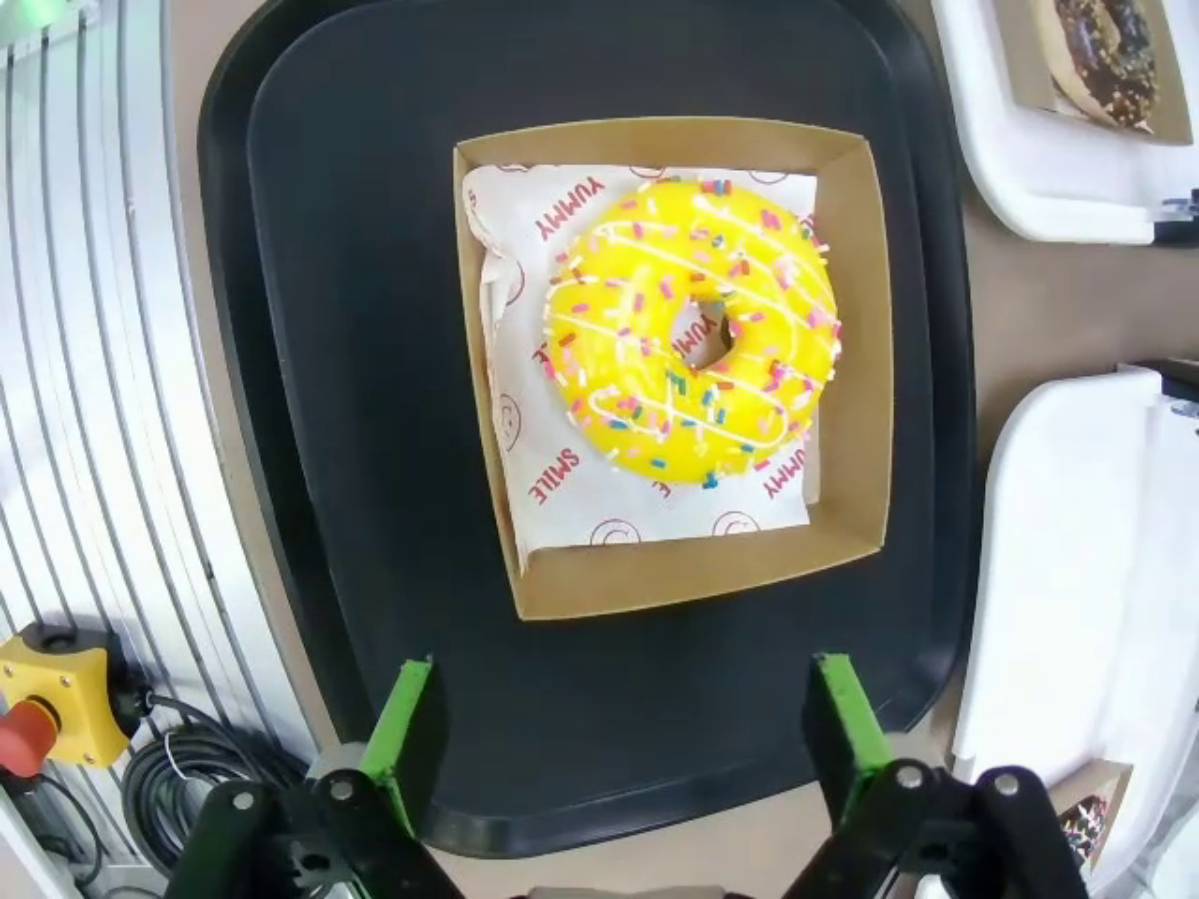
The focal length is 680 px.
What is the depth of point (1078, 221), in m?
0.22
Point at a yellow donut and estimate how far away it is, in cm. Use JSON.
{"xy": [680, 242], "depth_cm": 18.4}
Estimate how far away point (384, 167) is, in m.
0.20
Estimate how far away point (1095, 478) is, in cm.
26.5
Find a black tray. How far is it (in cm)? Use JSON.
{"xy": [602, 729], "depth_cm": 25.2}
